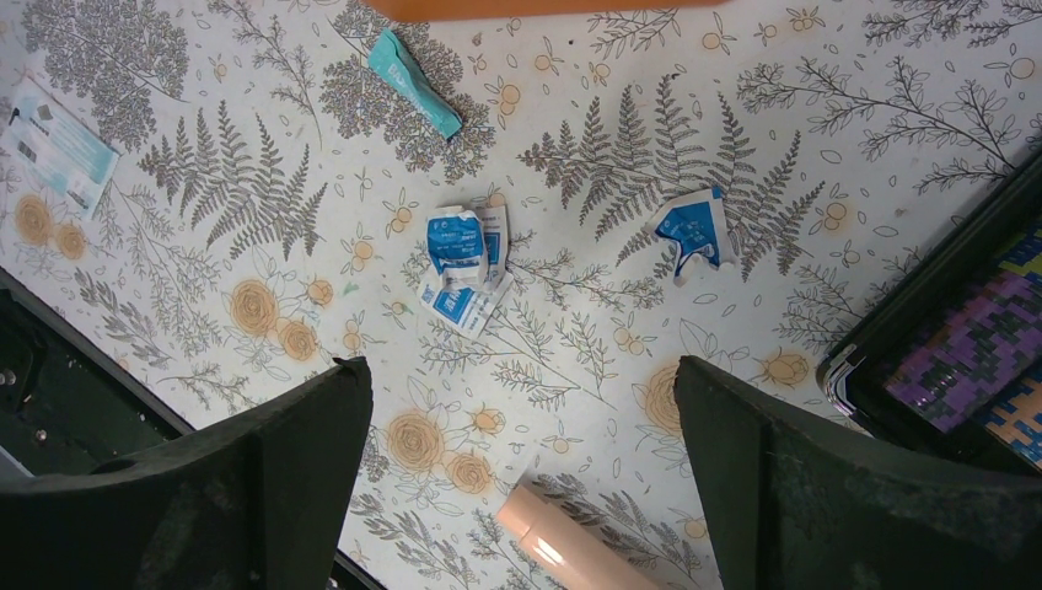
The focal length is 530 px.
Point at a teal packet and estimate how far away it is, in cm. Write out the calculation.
Position in the image: (392, 64)
Endpoints: (376, 43), (450, 136)
Size in the image = √((450 − 376)² + (136 − 43)²) = 119 px
Physical size ≈ 7.2 cm
Distance from the camera = focal length × physical size / size in the image = 530 × 7.2 / 119 = 32.1 cm
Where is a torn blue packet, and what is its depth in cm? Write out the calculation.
Position in the image: (688, 221)
Endpoints: (678, 197), (701, 262)
Size in the image = √((701 − 678)² + (262 − 197)²) = 69 px
Physical size ≈ 3.7 cm
Distance from the camera = focal length × physical size / size in the image = 530 × 3.7 / 69 = 28.4 cm
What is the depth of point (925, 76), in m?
0.246
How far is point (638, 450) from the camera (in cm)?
30.8
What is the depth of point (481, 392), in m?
0.330
